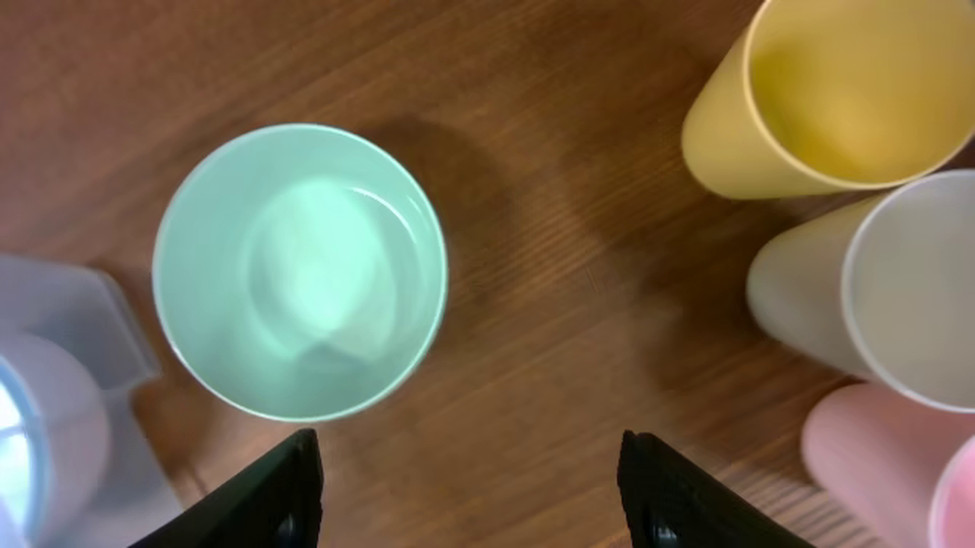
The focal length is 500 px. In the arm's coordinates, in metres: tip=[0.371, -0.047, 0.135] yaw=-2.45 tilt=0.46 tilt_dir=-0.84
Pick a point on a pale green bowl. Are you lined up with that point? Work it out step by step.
Pale green bowl: at (299, 261)
Going straight down, the gripper lands at: (490, 353)
Offset right in the image ≈ -0.094 m
Offset up in the image ≈ 0.044 m
Image right, in the arm's axes = (cos(yaw), sin(yaw)) = (cos(-2.45), sin(-2.45)) = (-0.770, -0.638)
Image up, in the arm's axes = (-sin(yaw), cos(yaw)) = (0.638, -0.770)
Move = offset right · image right + offset up · image up = -0.094 · (-0.770, -0.638) + 0.044 · (0.638, -0.770) = (0.100, 0.026) m
Target = tip + move = (0.371, -0.047) + (0.100, 0.026) = (0.471, -0.021) m
Length of the move = √(0.100² + 0.026²) = 0.103 m
Lined up (within 0.02 m)? 0.103 ≥ 0.02, so no
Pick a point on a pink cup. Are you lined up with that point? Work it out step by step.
Pink cup: at (888, 448)
Going straight down, the gripper lands at: (490, 353)
Offset right in the image ≈ 0.145 m
Offset up in the image ≈ -0.027 m
Image right, in the arm's axes = (cos(yaw), sin(yaw)) = (cos(-2.45), sin(-2.45)) = (-0.770, -0.638)
Image up, in the arm's axes = (-sin(yaw), cos(yaw)) = (0.638, -0.770)
Move = offset right · image right + offset up · image up = 0.145 · (-0.770, -0.638) + (-0.027) · (0.638, -0.770) = (-0.129, -0.072) m
Target = tip + move = (0.371, -0.047) + (-0.129, -0.072) = (0.242, -0.119) m
Length of the move = √((-0.129)² + (-0.072)²) = 0.148 m
Lined up (within 0.02 m)? 0.148 ≥ 0.02, so no
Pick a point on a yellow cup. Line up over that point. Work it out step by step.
Yellow cup: at (834, 107)
Going straight down, the gripper lands at: (490, 353)
Offset right in the image ≈ 0.149 m
Offset up in the image ≈ 0.110 m
Image right, in the arm's axes = (cos(yaw), sin(yaw)) = (cos(-2.45), sin(-2.45)) = (-0.770, -0.638)
Image up, in the arm's axes = (-sin(yaw), cos(yaw)) = (0.638, -0.770)
Move = offset right · image right + offset up · image up = 0.149 · (-0.770, -0.638) + 0.110 · (0.638, -0.770) = (-0.045, -0.180) m
Target = tip + move = (0.371, -0.047) + (-0.045, -0.180) = (0.326, -0.227) m
Length of the move = √((-0.045)² + (-0.180)²) = 0.186 m
Already lined up (within 0.02 m)? 0.186 ≥ 0.02, so no
